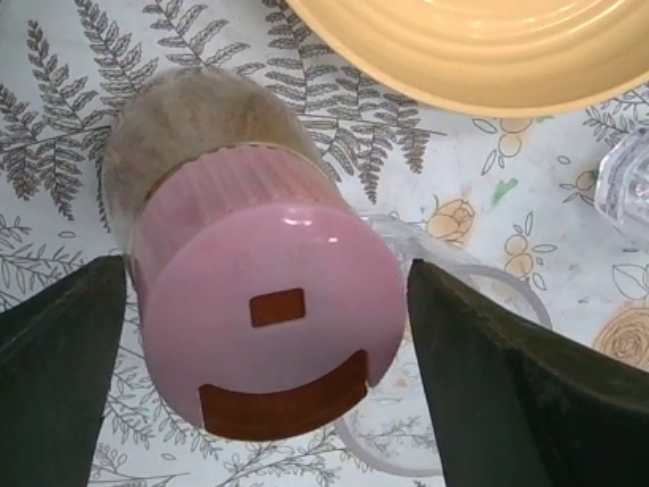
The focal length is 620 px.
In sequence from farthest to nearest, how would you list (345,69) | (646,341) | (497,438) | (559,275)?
(646,341) > (559,275) > (345,69) > (497,438)

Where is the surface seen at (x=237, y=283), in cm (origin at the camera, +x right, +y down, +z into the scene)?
(-1.6, 0.7, 11.2)

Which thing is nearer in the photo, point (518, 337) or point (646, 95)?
point (518, 337)

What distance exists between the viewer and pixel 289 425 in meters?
0.130

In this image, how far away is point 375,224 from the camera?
0.725ft

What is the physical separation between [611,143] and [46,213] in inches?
8.20

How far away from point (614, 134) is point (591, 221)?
36 mm

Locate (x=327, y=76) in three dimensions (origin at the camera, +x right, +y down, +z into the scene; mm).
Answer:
(1, -55, 202)

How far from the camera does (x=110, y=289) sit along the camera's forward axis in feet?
0.451

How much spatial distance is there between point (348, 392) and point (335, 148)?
0.336ft

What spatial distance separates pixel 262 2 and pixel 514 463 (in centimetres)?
14.8

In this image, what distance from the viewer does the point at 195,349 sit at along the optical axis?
115 millimetres

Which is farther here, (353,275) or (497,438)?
(353,275)

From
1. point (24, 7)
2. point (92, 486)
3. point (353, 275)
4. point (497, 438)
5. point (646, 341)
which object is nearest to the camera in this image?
point (497, 438)

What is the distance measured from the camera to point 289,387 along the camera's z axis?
126mm

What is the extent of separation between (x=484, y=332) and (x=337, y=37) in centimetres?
9.9

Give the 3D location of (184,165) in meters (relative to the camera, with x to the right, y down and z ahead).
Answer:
(-0.029, -0.016, 0.127)

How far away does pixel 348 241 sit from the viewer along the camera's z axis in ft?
0.379

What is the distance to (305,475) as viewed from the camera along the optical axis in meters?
0.266

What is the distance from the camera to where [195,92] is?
16.5cm

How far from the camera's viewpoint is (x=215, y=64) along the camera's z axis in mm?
189

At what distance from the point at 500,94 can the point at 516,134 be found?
0.130 ft

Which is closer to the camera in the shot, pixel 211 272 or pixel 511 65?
pixel 211 272
